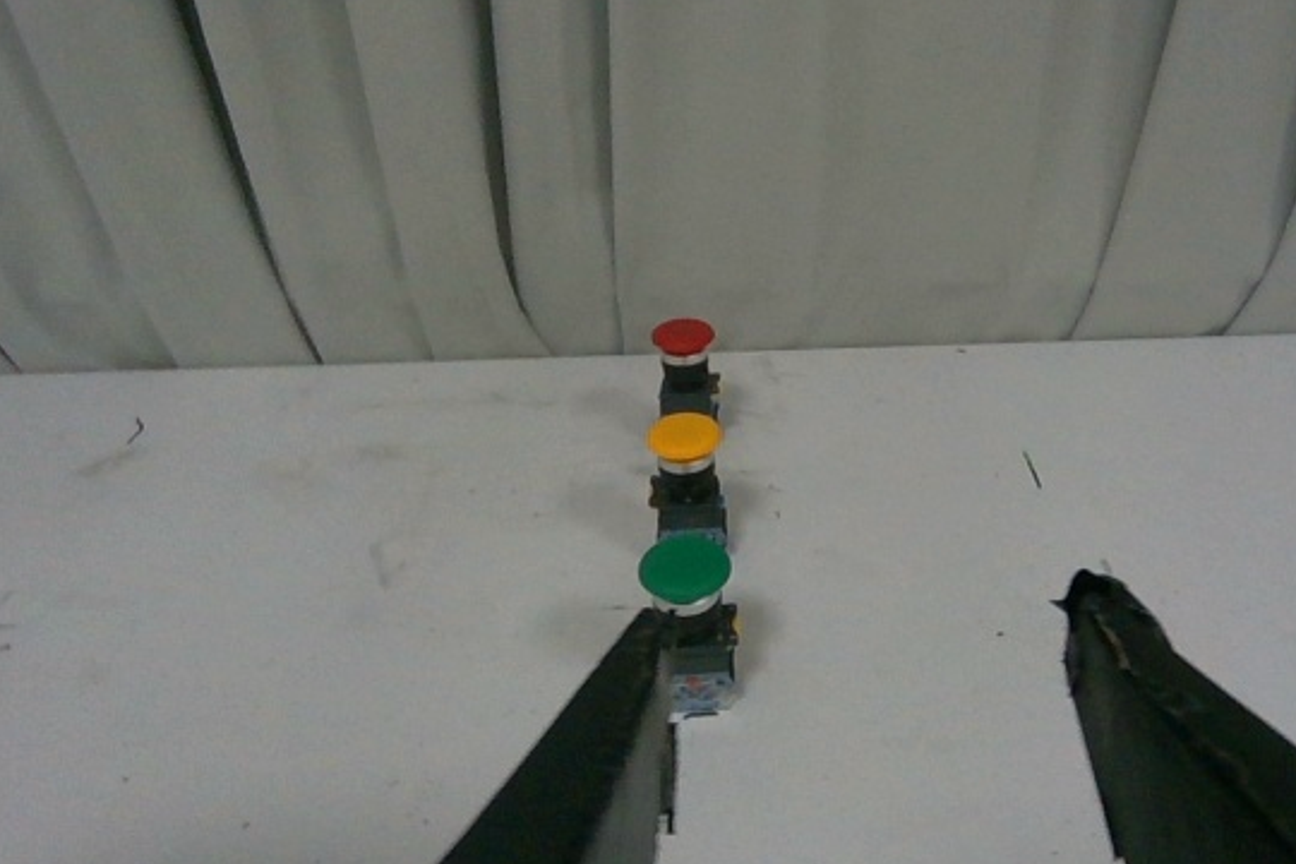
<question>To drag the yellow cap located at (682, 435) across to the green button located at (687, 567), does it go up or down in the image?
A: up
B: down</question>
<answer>B</answer>
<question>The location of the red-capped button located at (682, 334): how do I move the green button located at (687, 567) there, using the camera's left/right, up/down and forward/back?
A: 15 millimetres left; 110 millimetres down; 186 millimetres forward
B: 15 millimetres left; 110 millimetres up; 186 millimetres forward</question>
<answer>B</answer>
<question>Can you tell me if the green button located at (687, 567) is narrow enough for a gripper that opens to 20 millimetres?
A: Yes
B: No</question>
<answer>B</answer>
